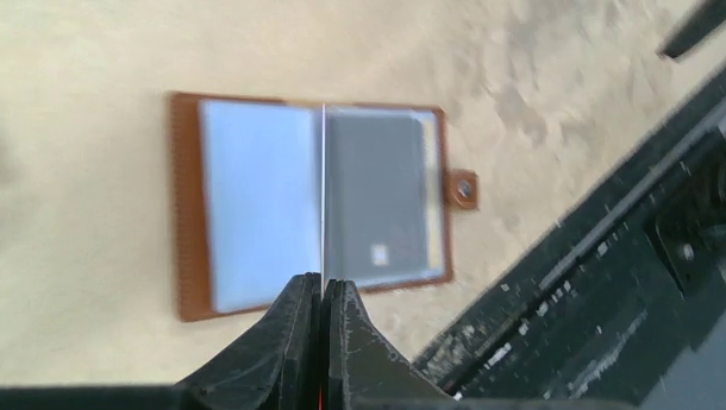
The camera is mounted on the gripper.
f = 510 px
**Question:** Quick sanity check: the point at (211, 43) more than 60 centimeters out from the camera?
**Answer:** No.

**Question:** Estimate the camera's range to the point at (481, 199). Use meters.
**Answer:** About 0.321 meters.

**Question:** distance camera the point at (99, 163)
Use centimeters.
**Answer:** About 22.6 centimeters.

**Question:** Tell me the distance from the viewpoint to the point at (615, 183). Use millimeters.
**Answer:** About 378 millimeters.

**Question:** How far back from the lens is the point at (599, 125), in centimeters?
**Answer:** About 37.2 centimeters.

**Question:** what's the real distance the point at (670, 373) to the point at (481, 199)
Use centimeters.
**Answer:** About 21.3 centimeters.

